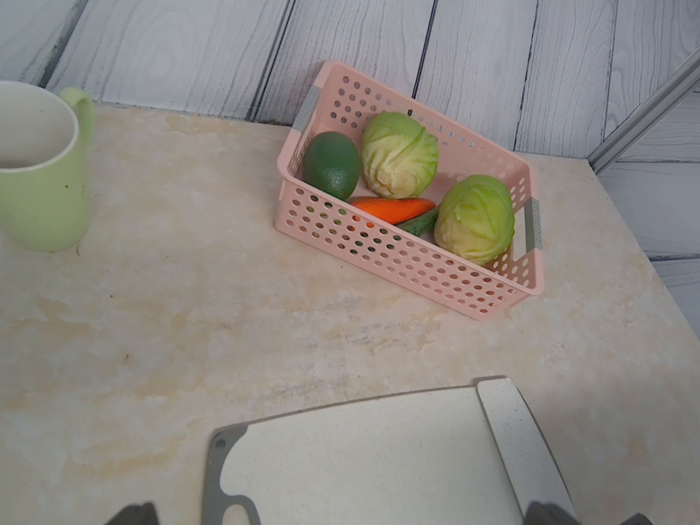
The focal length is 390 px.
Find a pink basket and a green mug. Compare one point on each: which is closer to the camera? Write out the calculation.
Pink basket: at (345, 100), depth ≈ 47.9 cm
Green mug: at (10, 134), depth ≈ 29.0 cm
Compare the depths: 29.0 < 47.9
Closer to the camera: green mug
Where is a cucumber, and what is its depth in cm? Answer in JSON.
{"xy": [423, 219], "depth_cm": 47.1}
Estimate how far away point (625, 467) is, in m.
0.429
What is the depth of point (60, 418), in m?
0.279
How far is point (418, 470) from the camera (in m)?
0.348
